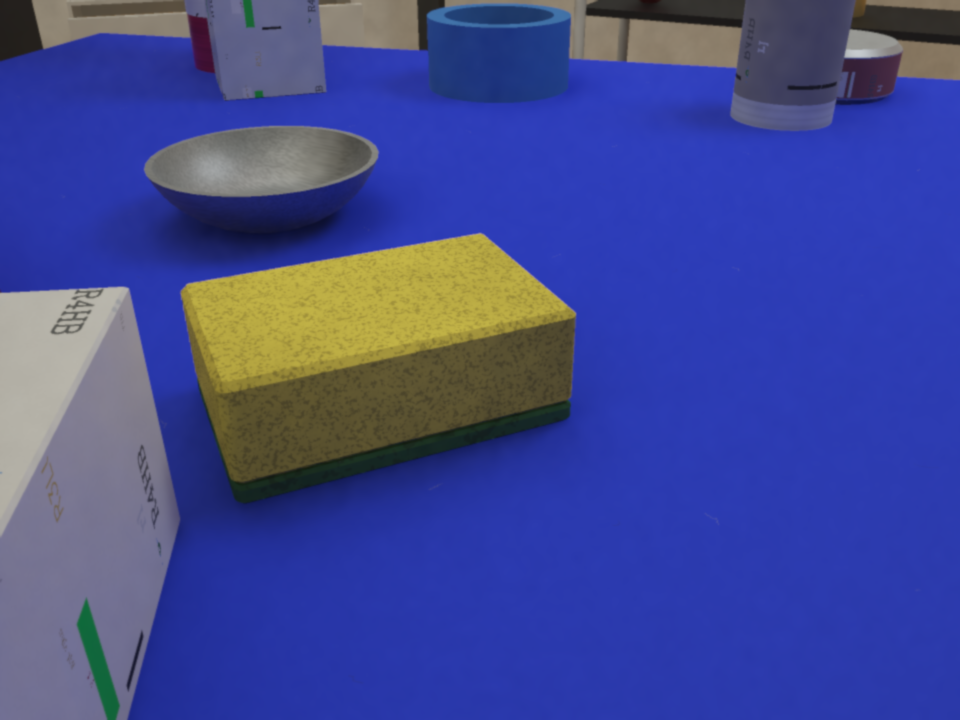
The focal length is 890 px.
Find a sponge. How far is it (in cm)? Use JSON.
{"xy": [374, 361], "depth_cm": 23.2}
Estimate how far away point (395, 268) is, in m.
0.277
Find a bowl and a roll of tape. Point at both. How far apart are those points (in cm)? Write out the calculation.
Bowl: pixel (263, 172), depth ≈ 44.6 cm
Roll of tape: pixel (498, 52), depth ≈ 58.1 cm
Difference in the image plane ≈ 16.0 cm
Depth difference = 58.1 − 44.6 = 13.5 cm
Straight-line distance = √(difference in the image plane² + depth difference²) = √(16.0² + 13.5²) = 20.9 cm
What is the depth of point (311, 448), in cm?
23.6
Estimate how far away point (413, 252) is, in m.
0.288
